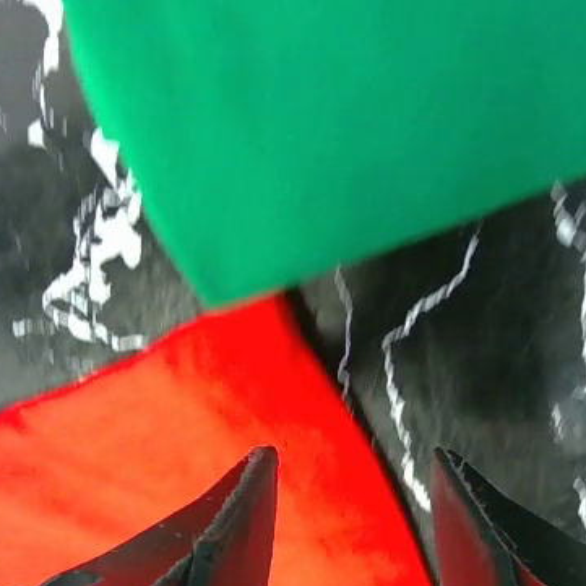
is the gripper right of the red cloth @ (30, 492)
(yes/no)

Yes.

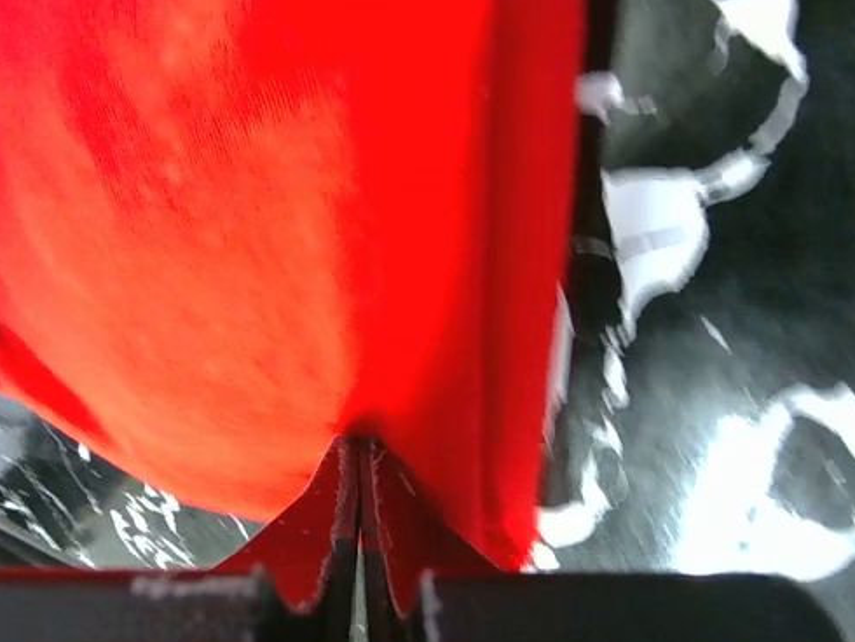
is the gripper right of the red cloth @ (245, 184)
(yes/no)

Yes.

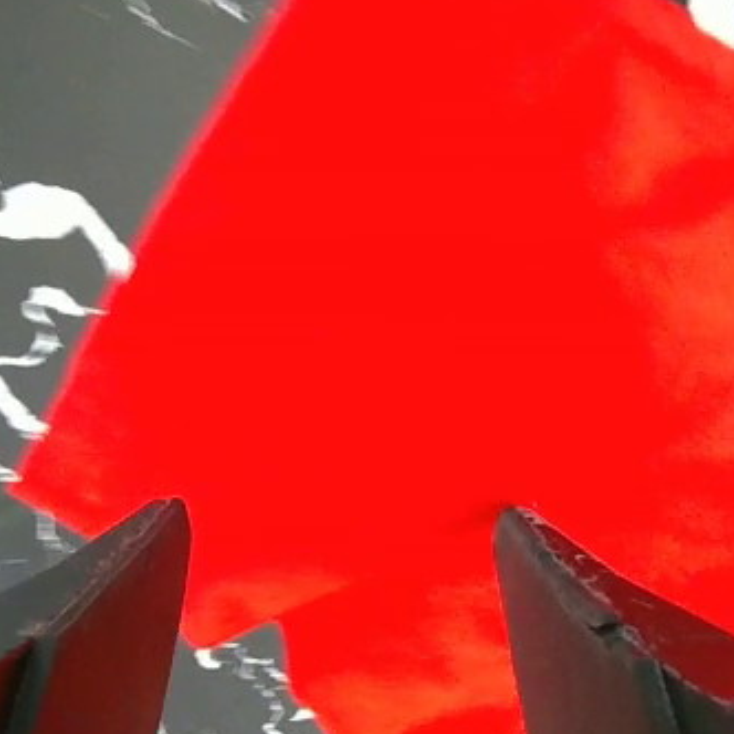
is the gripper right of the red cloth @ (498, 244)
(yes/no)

No.

